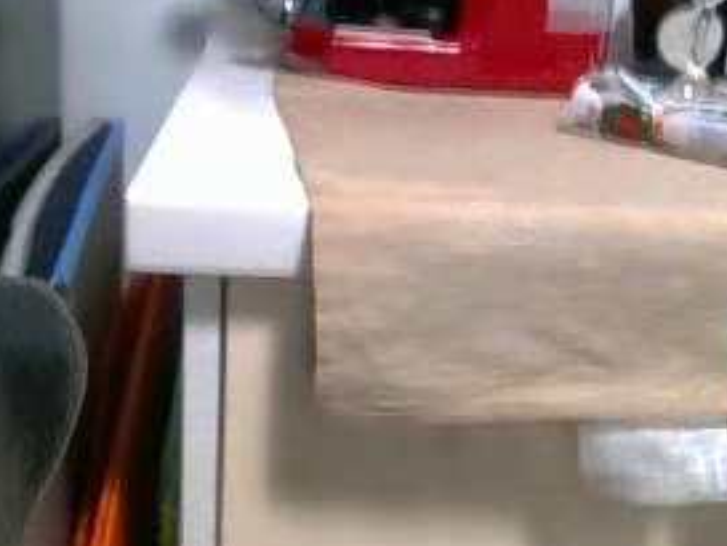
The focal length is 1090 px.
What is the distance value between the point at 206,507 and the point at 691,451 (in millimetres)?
243

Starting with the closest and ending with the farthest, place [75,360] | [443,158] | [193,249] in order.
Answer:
1. [75,360]
2. [193,249]
3. [443,158]

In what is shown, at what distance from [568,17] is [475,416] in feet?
1.386

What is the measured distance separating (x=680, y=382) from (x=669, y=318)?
0.032 m

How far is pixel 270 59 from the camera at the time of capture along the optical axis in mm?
903

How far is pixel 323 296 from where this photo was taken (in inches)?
19.31

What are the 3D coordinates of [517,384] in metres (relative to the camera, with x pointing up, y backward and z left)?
(-0.052, -0.508, -0.072)

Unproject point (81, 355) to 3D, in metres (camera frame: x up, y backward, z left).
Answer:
(-0.008, -0.103, 0.027)

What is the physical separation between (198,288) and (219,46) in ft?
1.600

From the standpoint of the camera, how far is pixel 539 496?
1.886 feet

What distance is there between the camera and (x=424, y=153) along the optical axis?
1.989ft

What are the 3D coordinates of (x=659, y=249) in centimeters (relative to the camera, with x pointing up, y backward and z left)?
(1.1, -50.2, -13.7)

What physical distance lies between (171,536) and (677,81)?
578mm

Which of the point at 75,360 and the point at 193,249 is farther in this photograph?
the point at 193,249

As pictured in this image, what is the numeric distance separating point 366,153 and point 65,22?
1.669 ft

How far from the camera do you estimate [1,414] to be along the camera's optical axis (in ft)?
0.281

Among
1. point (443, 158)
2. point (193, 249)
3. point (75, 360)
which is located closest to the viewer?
point (75, 360)

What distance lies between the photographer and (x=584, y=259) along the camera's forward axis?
0.499 metres

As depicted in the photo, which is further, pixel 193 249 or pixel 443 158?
pixel 443 158

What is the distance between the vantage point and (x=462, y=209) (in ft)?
1.641

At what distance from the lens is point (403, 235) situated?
489mm

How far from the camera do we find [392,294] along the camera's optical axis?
1.617 ft
